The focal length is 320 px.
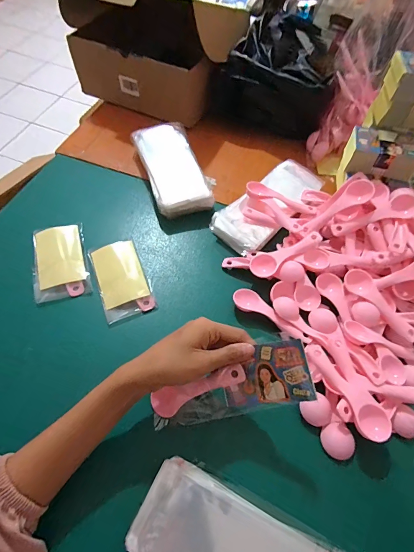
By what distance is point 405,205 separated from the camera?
1.431ft

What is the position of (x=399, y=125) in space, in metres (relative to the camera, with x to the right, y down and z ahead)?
(0.282, -0.220, 0.469)

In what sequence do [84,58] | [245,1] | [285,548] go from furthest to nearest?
[245,1], [84,58], [285,548]

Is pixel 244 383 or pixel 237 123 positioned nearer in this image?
pixel 244 383

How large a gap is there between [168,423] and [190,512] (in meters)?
0.083

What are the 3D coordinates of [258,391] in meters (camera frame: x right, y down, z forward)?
(0.051, 0.115, 0.312)

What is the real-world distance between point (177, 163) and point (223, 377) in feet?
1.151

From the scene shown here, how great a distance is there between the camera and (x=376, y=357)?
382 mm

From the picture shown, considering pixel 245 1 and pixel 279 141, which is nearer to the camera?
pixel 279 141

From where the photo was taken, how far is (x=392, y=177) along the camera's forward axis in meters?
0.468

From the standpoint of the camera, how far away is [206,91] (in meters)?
0.578

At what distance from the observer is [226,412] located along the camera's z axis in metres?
0.326

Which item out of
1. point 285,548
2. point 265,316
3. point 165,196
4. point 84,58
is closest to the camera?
point 285,548

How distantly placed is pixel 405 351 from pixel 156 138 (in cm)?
49.3

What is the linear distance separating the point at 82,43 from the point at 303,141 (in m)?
0.432

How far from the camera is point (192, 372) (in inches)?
11.50

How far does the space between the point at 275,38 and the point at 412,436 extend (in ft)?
2.080

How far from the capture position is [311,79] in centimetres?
54.7

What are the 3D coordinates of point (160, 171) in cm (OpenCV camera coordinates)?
(-7.3, -16.3, 50.4)

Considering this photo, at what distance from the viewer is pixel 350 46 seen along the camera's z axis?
55.0 cm

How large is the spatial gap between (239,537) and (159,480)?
91 millimetres

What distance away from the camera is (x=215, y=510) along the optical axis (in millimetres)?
301

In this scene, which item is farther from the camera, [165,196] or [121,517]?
[165,196]
